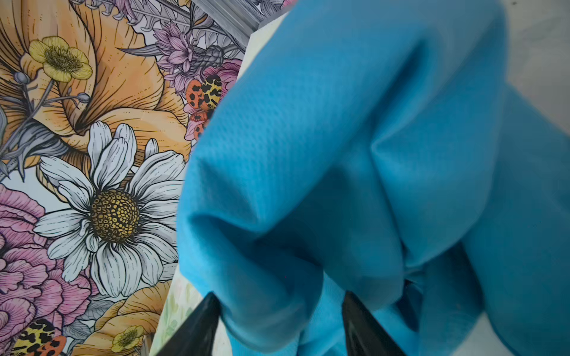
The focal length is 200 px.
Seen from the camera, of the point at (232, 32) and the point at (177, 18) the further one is the point at (232, 32).
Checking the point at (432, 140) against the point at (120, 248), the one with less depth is the point at (432, 140).
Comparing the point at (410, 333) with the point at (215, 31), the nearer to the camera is the point at (410, 333).
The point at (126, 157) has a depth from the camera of 0.39 m.
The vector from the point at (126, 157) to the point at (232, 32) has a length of 0.34 m.
